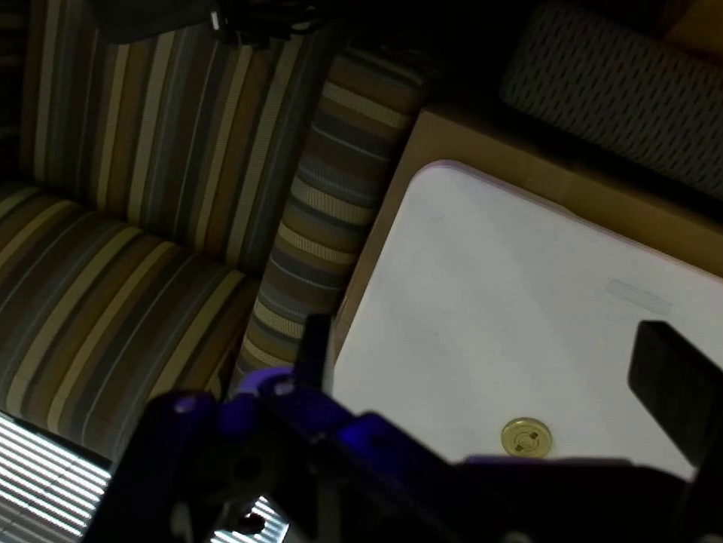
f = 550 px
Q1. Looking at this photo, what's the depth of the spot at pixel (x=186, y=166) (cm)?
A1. 99.2 cm

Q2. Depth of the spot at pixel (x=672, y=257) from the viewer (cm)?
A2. 62.7 cm

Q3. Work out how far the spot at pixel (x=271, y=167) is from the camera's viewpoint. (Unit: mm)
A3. 951 mm

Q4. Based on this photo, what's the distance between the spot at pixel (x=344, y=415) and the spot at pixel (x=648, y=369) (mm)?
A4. 93 mm

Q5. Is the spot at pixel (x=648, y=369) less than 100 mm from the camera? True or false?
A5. false

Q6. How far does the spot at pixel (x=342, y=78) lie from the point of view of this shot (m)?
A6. 0.699 m

